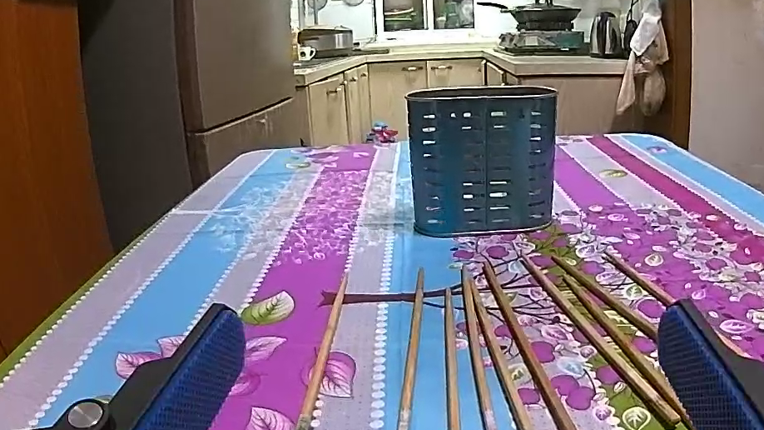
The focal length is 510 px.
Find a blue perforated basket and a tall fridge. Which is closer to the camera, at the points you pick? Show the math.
Blue perforated basket: pixel (481, 146), depth ≈ 49.7 cm
Tall fridge: pixel (185, 52), depth ≈ 95.6 cm
Depths: 49.7 < 95.6
Closer: blue perforated basket
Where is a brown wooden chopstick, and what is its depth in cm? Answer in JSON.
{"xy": [328, 337], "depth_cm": 34.4}
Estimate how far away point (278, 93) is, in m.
1.38
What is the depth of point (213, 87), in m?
1.03
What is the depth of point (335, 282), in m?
0.43
